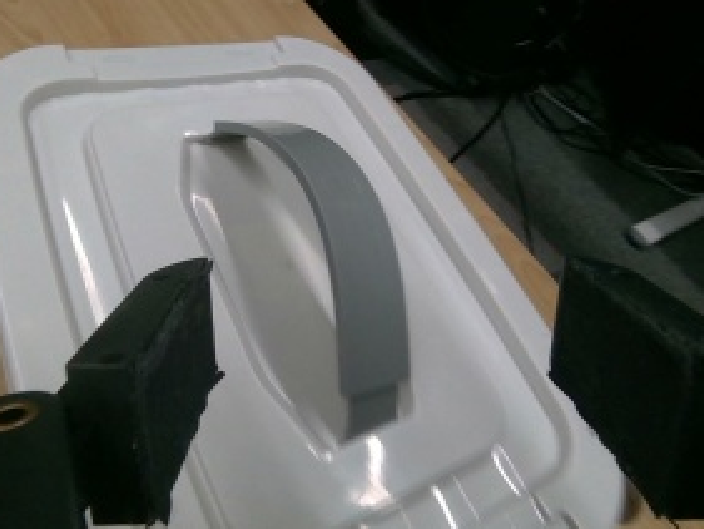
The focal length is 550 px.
How far off is the spot at (434, 26) from whoever took this picture (metres)? -> 1.54 m
The spot at (477, 99) is how far from the camera (metres)? -> 1.73 m
Which one is farther, camera-wise: the spot at (111, 409) or the spot at (502, 6)? -> The spot at (502, 6)
Which one is deeper in the image, the spot at (266, 33) or the spot at (612, 259)? -> The spot at (612, 259)
Could you tell me how far apart the spot at (509, 194) and the spot at (612, 259) really are (metres)? -> 0.32 m
How far into the scene is the spot at (509, 194), counting from the camera (metres)? -> 1.52 m
how far apart the spot at (477, 99) and the spot at (434, 26)
In metres, please. -> 0.29 m
